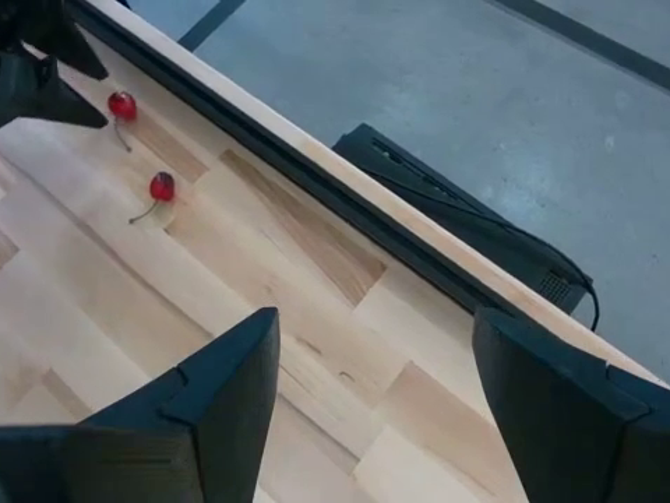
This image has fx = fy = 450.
The range from the camera to the spot at pixel <233, 382> is 0.07 m.
The range from the camera to the spot at pixel <479, 440> is 0.30 m.
Measured from the camera, the spot at pixel <653, 172> is 1.23 m away.
Checking the spot at pixel <656, 292> against the spot at pixel <219, 225>, the one with less depth is the spot at pixel <219, 225>.
Comparing the spot at pixel <205, 365> with the spot at pixel <567, 186>, the nearer to the camera is the spot at pixel <205, 365>.
Going straight from the spot at pixel <205, 365> to the spot at pixel <653, 172> covers 1.49 m.
Between the spot at pixel <233, 382> and the spot at pixel <656, 292>, the distance is 1.35 m.
